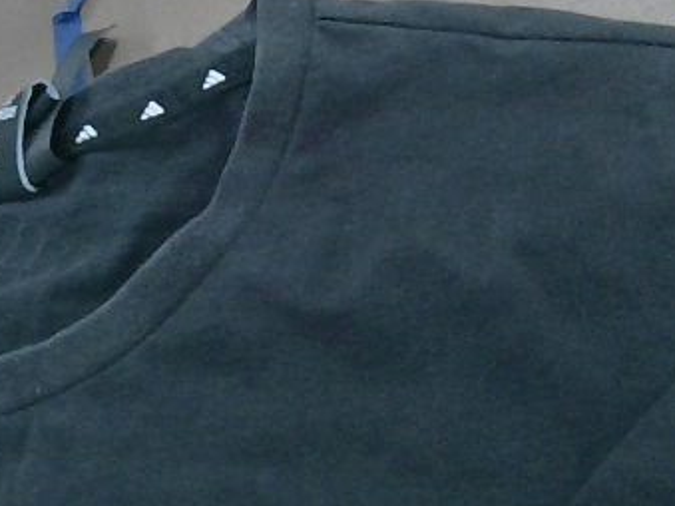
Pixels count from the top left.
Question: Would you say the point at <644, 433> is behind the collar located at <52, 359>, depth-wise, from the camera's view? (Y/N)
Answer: N

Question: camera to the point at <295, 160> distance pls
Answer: 25.0 cm

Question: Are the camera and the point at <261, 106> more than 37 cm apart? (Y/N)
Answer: N

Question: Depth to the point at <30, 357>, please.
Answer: 23.9 cm

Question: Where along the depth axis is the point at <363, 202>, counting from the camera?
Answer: 24.0 cm

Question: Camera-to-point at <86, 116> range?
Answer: 25.9 cm

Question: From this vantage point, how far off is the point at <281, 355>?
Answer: 22.8 cm

